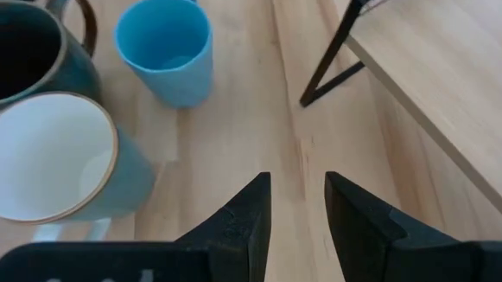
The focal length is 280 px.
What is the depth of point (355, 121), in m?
0.361
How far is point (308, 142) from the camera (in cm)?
34.5
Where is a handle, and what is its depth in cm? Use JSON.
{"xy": [56, 3], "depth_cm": 36.3}
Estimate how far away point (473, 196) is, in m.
0.346
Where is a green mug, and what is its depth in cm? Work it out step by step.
Pixel: (78, 176)
Opposite edges: (77, 95), (77, 220)
Apparent size = 220 − 95 = 125 px
Real size ≈ 9.0 cm
Depth = focal length × real size / apparent size = 280 × 9.0 / 125 = 20.2 cm
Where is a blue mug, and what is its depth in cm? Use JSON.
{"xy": [164, 32], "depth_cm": 30.9}
